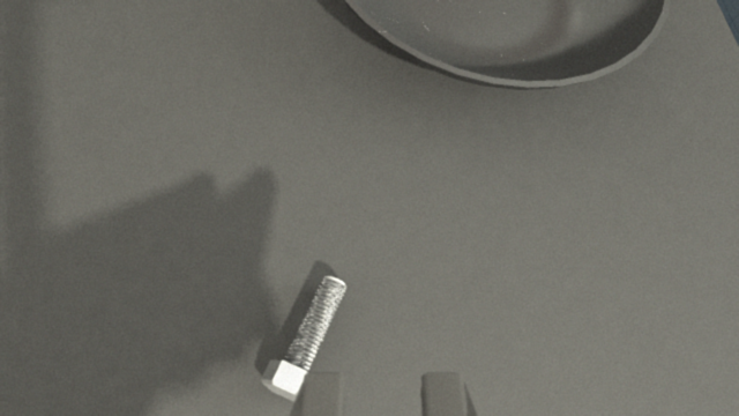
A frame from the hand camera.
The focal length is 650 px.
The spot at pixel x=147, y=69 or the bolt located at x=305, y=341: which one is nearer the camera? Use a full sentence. Out of the spot at pixel x=147, y=69 and the bolt located at x=305, y=341, closest to the camera is the bolt located at x=305, y=341.
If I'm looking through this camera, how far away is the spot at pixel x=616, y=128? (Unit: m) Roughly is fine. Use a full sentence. The spot at pixel x=616, y=128 has a depth from the camera of 0.31 m.
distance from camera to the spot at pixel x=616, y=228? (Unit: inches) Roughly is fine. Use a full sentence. The spot at pixel x=616, y=228 is at a depth of 11 in.
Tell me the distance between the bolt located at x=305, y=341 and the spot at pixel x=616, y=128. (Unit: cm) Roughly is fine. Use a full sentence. The distance of the bolt located at x=305, y=341 from the spot at pixel x=616, y=128 is about 18 cm.
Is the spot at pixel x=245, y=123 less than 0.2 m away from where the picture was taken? no
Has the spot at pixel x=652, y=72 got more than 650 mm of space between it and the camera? no
